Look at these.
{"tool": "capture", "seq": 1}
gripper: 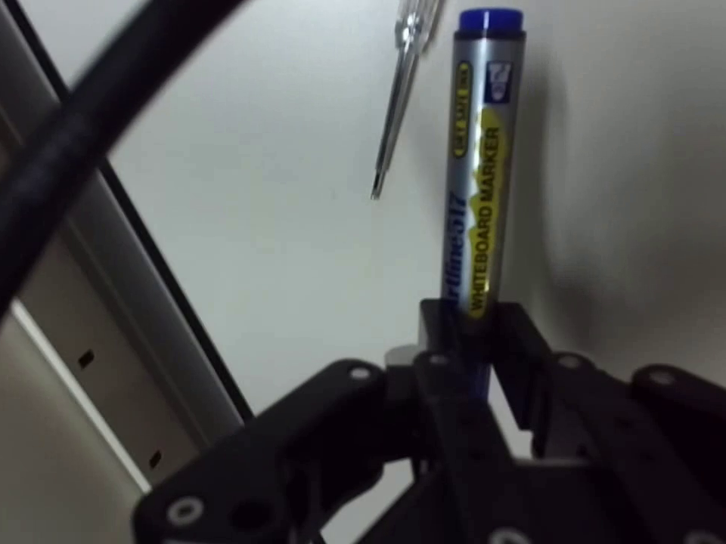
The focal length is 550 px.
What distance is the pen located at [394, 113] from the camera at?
It's roughly 0.236 m from the lens.
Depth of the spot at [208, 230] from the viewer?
0.288 m from the camera.
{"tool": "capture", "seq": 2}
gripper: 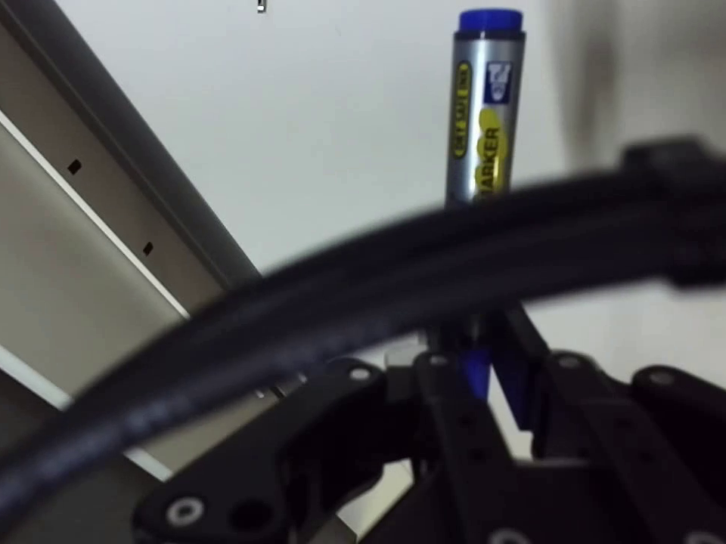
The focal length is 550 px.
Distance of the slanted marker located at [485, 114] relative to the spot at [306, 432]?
Best guess: 0.090 m.
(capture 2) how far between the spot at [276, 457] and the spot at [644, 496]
That's roughly 0.056 m.
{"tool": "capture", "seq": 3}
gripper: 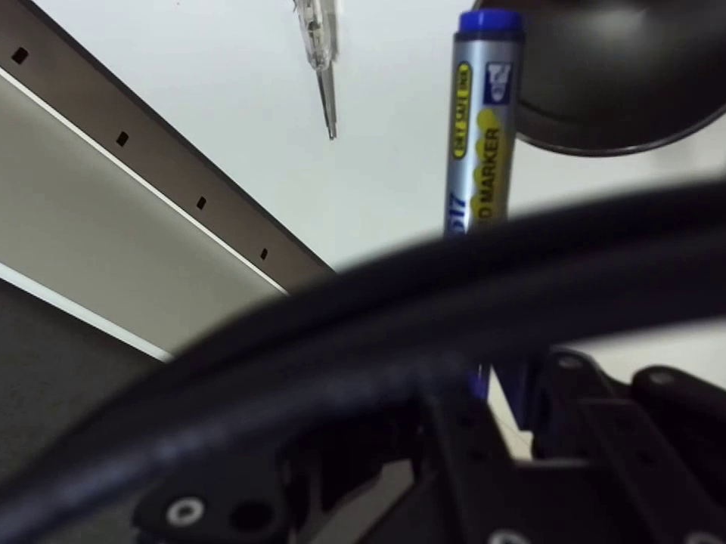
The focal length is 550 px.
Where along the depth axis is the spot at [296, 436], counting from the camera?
Around 0.098 m.
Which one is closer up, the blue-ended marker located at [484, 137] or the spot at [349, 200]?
Pretty sure it's the blue-ended marker located at [484, 137].
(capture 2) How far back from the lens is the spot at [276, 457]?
Looks like 0.094 m.
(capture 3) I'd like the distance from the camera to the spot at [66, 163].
It's about 0.512 m away.
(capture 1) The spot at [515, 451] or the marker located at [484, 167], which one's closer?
Closer: the marker located at [484, 167]
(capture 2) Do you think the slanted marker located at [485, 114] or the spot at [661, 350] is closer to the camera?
The slanted marker located at [485, 114], by the look of it.
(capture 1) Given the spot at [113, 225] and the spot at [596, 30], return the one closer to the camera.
The spot at [596, 30] is the nearer one.
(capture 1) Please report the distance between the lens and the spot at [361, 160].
0.253 m or so.
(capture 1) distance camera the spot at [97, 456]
Its depth is about 0.425 m.
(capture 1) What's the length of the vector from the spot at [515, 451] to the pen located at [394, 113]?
About 0.207 m.
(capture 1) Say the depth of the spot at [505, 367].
0.157 m or so.
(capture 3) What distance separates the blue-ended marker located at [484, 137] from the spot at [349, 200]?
It comes to 0.305 m.
